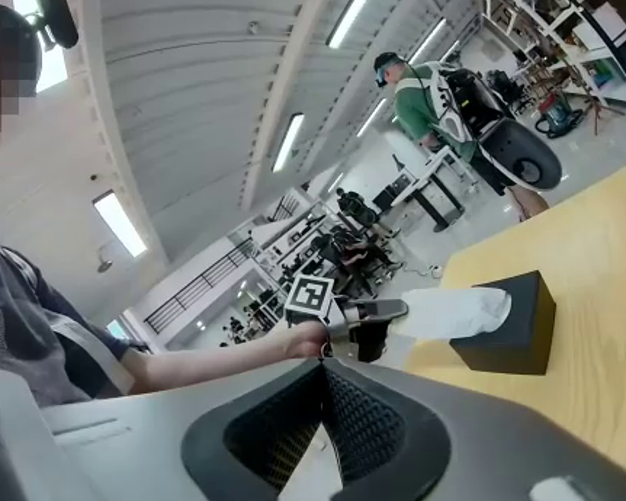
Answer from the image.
Would you say point (148, 305) sits under 7 meters away from the camera?

Yes

Out of point (263, 202) and point (157, 238), which one is the farther away?

point (263, 202)

Which sits further from the lens, point (188, 220) or point (121, 326)?

point (121, 326)

Compute the norm of the vector from point (263, 202) to point (407, 144). (Unit: metres) Leave out the unit.

3.20

Where along the depth axis is point (266, 228), counting from the camera, in metres? Leave out the unit.

4.29

